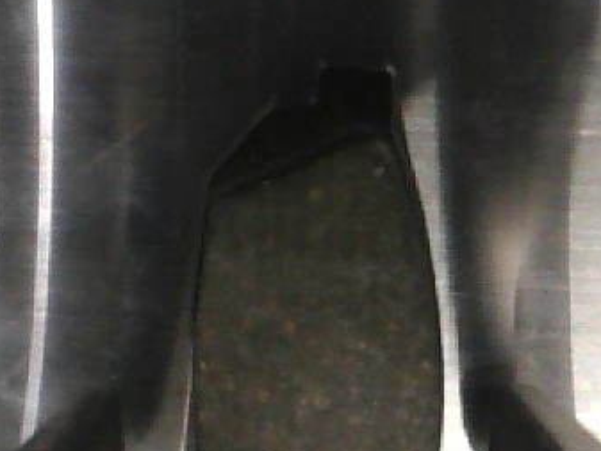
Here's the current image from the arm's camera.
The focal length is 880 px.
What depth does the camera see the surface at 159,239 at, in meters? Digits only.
0.133

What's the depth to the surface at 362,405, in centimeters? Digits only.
11.5

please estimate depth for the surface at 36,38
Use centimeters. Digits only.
12.5

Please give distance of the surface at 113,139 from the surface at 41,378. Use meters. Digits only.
0.041

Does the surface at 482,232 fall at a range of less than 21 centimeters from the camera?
yes

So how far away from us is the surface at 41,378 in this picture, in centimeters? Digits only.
14.0

